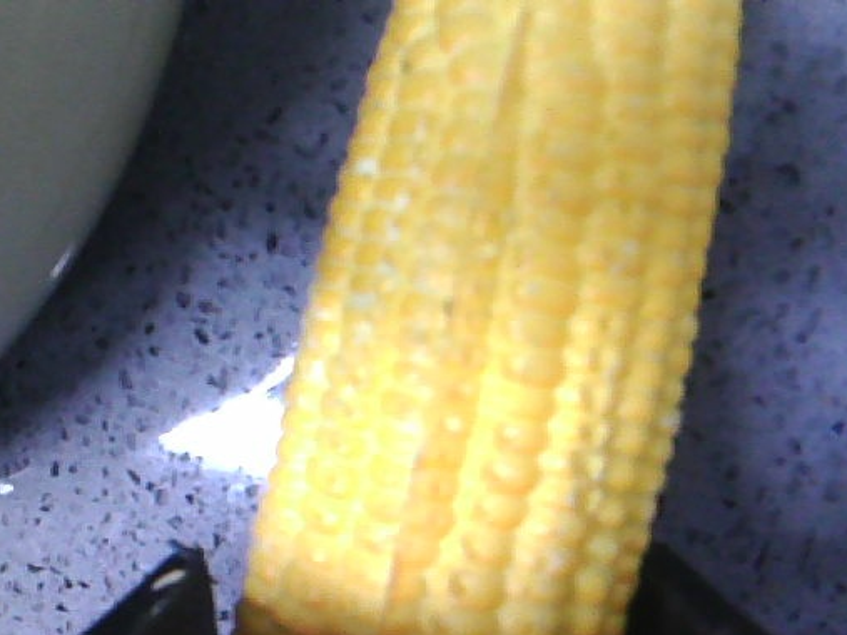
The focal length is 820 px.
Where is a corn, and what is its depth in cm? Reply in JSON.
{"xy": [497, 355], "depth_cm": 8.8}
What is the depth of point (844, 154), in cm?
12.4
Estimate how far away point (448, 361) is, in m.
0.088
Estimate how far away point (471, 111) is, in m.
0.090
